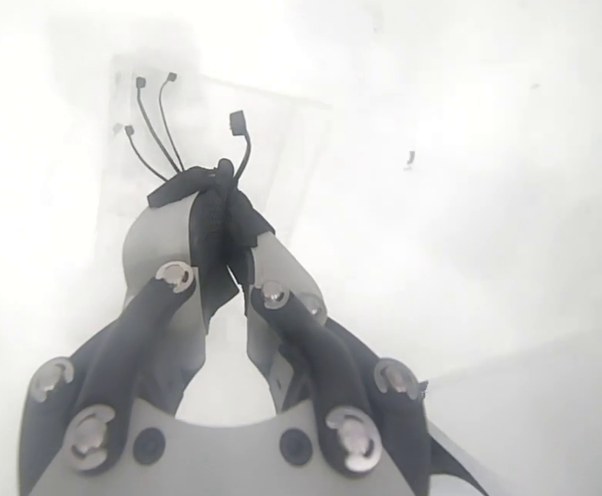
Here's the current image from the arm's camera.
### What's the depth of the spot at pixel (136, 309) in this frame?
~8.0 cm

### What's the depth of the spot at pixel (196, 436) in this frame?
~6.4 cm

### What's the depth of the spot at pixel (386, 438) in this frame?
~7.4 cm

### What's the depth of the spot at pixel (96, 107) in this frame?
~14.7 cm

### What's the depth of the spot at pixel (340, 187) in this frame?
~21.4 cm

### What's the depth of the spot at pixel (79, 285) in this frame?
~19.3 cm

